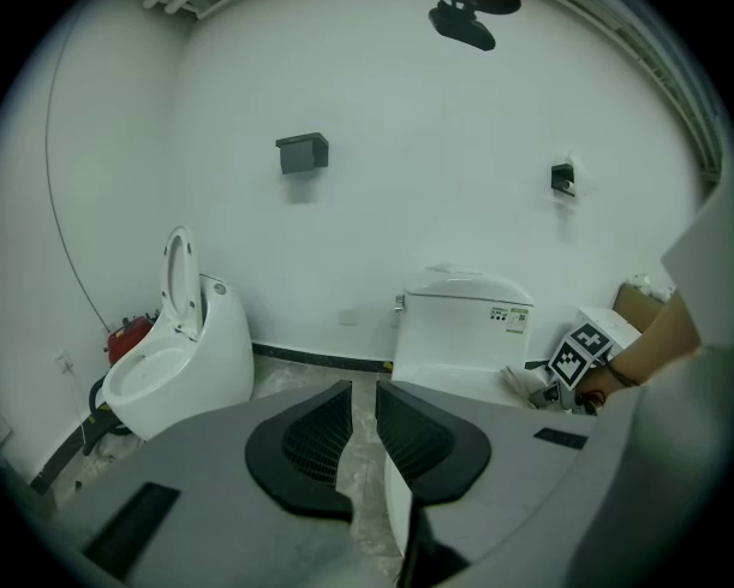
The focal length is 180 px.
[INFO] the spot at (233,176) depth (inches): 26
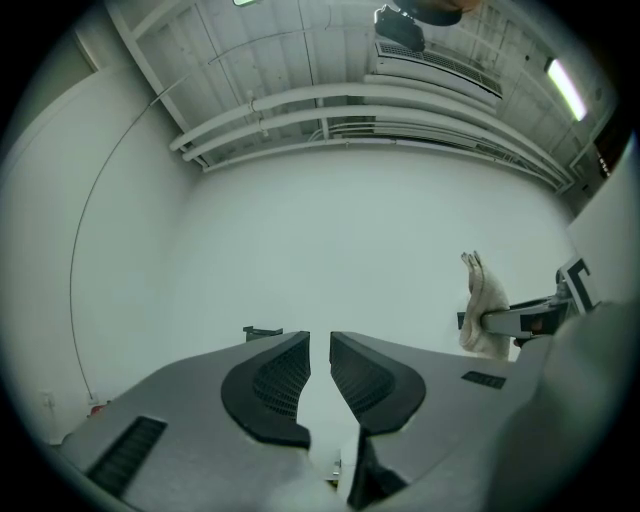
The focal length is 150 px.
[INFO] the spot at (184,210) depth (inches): 48
